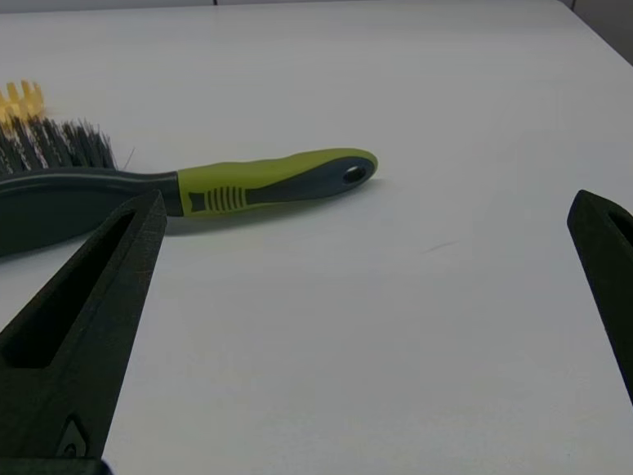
Range to pixel (46,214), in centimetres? Answer: Approx. 25.2 cm.
Estimate depth: pixel (76,111). Measure in centimetres. Answer: Approx. 38.1 cm.
Which is closer to where the photo was taken from, pixel (348,363) or pixel (37,143)? Answer: Pixel (348,363).
What distance separates pixel (215,60) from the camera, in centimetres? Answer: Approx. 43.7 cm.
Of pixel (461,99) and pixel (625,36), which one is farther from the camera? Answer: Pixel (625,36).
Tell me the distance between pixel (37,143) and pixel (625,36). Measure in centimetres. Answer: Approx. 59.9 cm.
